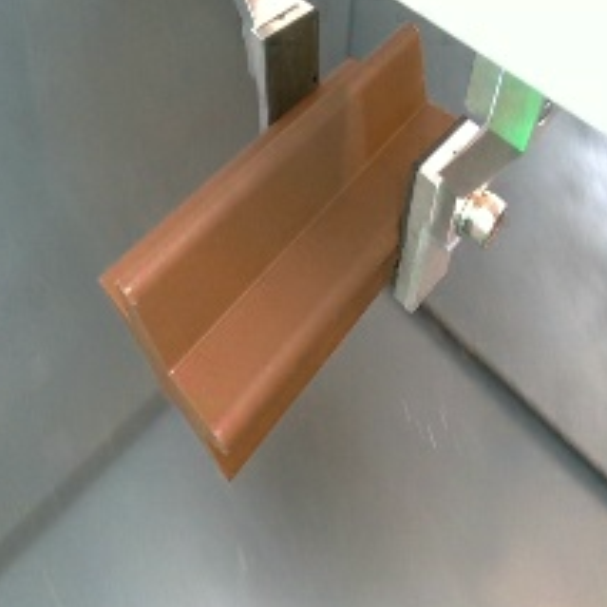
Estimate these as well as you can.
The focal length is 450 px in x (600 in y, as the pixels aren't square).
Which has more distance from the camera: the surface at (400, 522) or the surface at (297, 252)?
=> Farther: the surface at (400, 522)
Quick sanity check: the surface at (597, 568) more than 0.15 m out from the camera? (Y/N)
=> Y.
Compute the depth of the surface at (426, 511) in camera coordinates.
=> Its depth is about 0.258 m.
